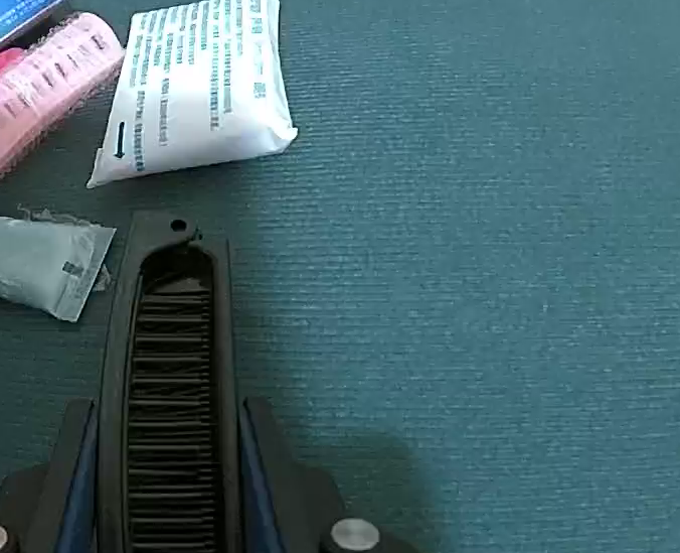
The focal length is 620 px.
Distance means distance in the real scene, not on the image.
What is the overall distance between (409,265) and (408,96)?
0.204 ft

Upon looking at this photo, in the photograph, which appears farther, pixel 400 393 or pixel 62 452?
pixel 400 393

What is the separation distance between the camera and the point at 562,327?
0.459 feet

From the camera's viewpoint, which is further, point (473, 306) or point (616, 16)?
point (616, 16)

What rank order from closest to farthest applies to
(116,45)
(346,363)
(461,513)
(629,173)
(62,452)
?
(62,452)
(461,513)
(346,363)
(629,173)
(116,45)

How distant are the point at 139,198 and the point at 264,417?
0.089 metres

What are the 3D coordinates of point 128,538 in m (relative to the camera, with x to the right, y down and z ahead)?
(-0.034, 0.045, 0.095)

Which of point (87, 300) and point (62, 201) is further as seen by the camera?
point (62, 201)

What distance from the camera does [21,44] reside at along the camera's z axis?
200 mm

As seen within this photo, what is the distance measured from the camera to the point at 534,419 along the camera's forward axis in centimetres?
12.9

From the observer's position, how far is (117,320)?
0.119m

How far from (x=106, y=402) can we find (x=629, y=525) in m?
0.111

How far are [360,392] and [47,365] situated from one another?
0.079 metres

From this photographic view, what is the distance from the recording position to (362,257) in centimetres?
15.5

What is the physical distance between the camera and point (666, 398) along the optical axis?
0.128 meters

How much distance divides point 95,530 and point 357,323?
7.5 centimetres

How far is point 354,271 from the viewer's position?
0.500 feet

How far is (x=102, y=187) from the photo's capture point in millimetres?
175

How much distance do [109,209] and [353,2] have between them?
4.78 inches

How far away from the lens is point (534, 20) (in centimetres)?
20.4

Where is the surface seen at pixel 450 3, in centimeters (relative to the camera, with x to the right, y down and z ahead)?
(4.6, -9.8, 21.2)

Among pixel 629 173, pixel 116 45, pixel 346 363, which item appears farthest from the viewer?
pixel 116 45

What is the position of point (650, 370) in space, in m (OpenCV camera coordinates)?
(0.075, 0.021, 0.132)
